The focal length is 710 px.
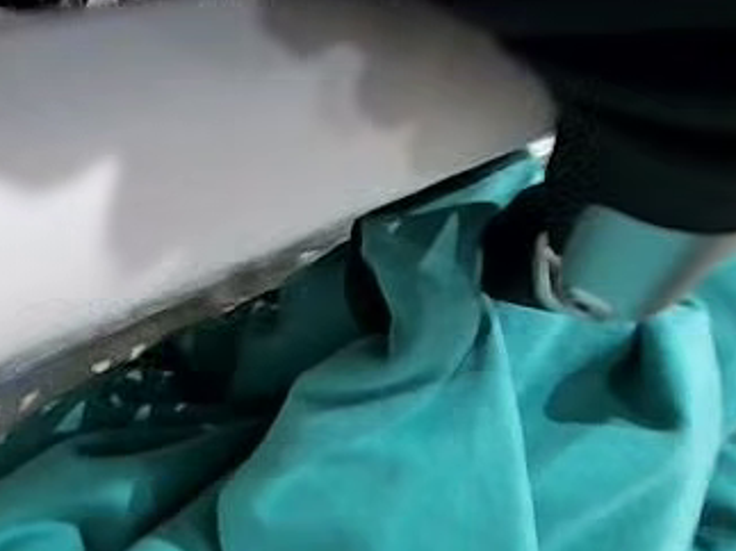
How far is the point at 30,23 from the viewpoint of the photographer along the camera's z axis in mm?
63

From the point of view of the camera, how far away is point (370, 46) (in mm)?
78

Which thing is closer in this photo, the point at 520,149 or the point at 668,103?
the point at 668,103

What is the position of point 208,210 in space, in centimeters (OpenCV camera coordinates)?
(-1.7, -0.7, 7.4)

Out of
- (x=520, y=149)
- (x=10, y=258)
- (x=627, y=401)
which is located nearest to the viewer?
(x=10, y=258)

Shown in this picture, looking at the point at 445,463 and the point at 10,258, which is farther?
the point at 445,463

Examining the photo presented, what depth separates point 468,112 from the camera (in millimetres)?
88

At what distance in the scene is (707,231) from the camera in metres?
0.09

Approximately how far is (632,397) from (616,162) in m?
0.06

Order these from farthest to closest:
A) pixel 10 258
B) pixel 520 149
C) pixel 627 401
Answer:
pixel 627 401 > pixel 520 149 > pixel 10 258

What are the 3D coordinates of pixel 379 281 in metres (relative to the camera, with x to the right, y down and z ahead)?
(0.001, 0.001, 0.109)

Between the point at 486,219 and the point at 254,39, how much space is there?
4.9 cm

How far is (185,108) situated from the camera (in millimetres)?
68

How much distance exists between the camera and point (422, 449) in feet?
0.36

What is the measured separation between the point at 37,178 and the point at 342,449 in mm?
64

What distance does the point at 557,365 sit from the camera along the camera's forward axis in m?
0.12

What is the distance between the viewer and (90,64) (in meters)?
0.06

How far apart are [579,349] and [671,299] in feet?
0.09

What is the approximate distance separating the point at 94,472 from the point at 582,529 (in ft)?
0.27

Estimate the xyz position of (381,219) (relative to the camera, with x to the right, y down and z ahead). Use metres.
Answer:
(0.002, -0.008, 0.105)

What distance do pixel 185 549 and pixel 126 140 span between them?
0.07 metres

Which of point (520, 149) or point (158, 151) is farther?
point (520, 149)

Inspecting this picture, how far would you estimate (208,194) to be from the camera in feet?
0.24
